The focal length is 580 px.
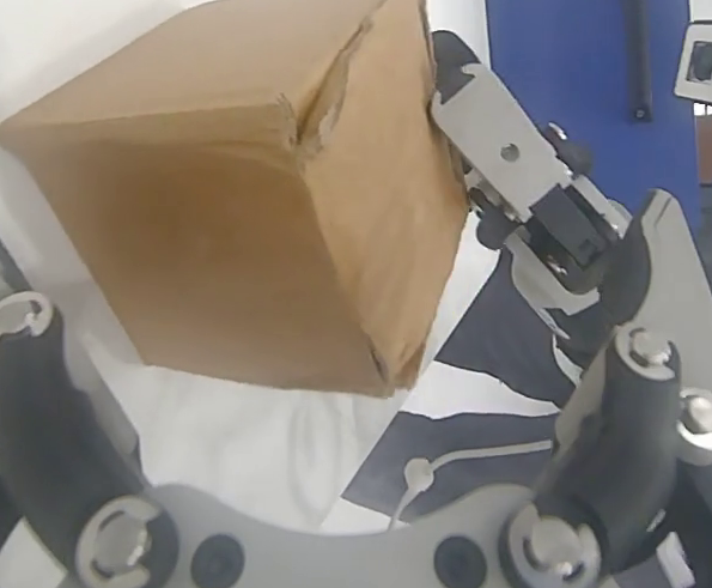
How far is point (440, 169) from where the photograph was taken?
0.165 m

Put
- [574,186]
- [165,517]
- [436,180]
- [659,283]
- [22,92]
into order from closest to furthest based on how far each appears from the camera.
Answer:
1. [165,517]
2. [659,283]
3. [22,92]
4. [436,180]
5. [574,186]

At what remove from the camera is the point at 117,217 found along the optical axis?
4.85 inches

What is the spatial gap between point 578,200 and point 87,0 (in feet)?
0.530

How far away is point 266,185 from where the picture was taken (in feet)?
0.335

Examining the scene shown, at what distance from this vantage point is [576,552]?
68 mm

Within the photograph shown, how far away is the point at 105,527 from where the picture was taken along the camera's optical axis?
67 millimetres

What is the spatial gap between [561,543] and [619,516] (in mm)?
13

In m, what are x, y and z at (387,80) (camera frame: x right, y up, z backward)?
(0.007, 0.049, -0.128)

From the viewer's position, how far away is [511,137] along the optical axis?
16.3cm

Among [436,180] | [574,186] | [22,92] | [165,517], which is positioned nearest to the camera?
[165,517]

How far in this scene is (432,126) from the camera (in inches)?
6.20

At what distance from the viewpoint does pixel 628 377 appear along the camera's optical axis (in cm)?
8.6

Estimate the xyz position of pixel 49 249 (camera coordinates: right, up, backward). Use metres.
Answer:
(-0.077, 0.010, -0.142)

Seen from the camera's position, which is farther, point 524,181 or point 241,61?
point 524,181

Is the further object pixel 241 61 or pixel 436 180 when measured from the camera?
pixel 436 180

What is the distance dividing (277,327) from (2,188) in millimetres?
72

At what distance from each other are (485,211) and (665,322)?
4.05 inches

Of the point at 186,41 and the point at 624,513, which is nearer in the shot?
the point at 624,513

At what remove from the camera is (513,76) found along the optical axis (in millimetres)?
538

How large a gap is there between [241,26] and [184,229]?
53mm

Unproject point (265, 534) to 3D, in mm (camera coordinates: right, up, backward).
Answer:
(-10, -27, -71)

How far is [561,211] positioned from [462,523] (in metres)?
0.131
